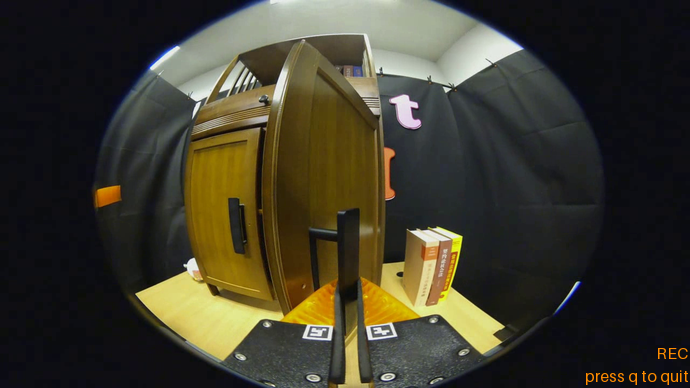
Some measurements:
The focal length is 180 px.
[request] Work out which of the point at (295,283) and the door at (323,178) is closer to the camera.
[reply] the point at (295,283)
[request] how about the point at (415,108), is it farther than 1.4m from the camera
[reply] no
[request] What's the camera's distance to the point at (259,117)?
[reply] 0.335m
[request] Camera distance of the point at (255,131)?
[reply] 0.338m
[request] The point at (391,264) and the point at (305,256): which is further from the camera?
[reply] the point at (391,264)
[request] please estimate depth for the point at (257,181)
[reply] 0.350m
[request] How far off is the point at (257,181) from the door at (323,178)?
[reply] 0.244m
